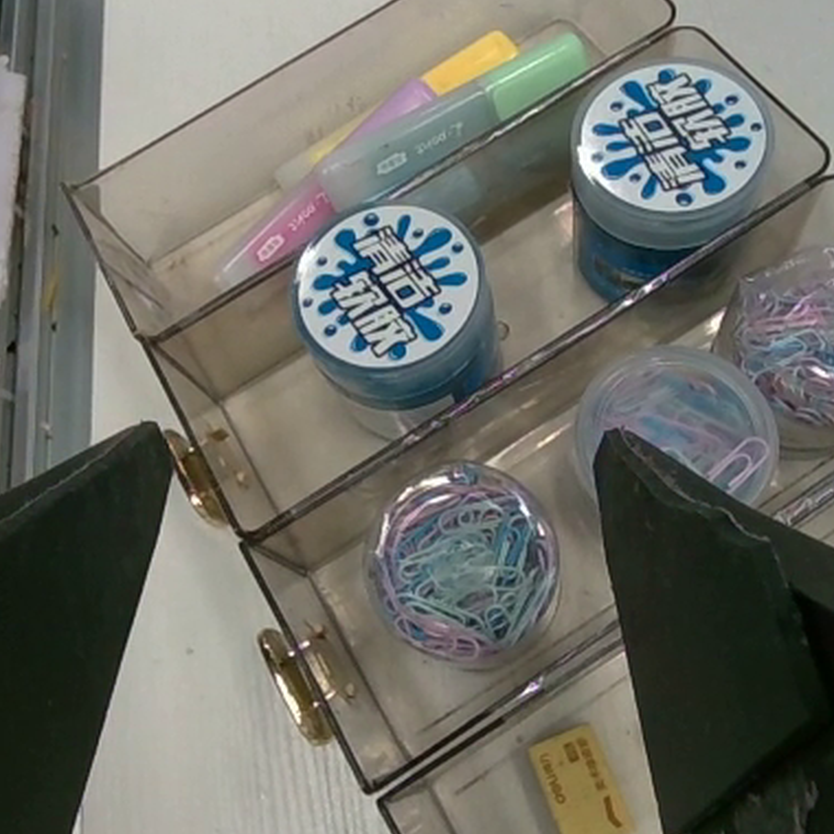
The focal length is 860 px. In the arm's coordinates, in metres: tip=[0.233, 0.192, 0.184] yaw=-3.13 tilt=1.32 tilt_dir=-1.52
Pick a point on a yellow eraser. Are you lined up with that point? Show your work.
Yellow eraser: at (578, 786)
Where the gripper would land if lowered vertically: (448, 574)
Gap right in the image: about 0.035 m
Gap up in the image: about -0.057 m
Image right, in the arm's axes = (cos(yaw), sin(yaw)) = (cos(-3.13), sin(-3.13)) = (-1.000, -0.012)
Image up, in the arm's axes = (-sin(yaw), cos(yaw)) = (0.012, -1.000)
Move = gap right * image right + gap up * image up = 0.035 * (-1.000, -0.012) + (-0.057) * (0.012, -1.000) = (-0.036, 0.057) m
Goal = tip + move = (0.233, 0.192) + (-0.036, 0.057) = (0.197, 0.249) m
Distance to move = sqrt((-0.036)^2 + 0.057^2) = 0.067 m
Lined up (within 0.02 m)? 0.067 >= 0.02, so no
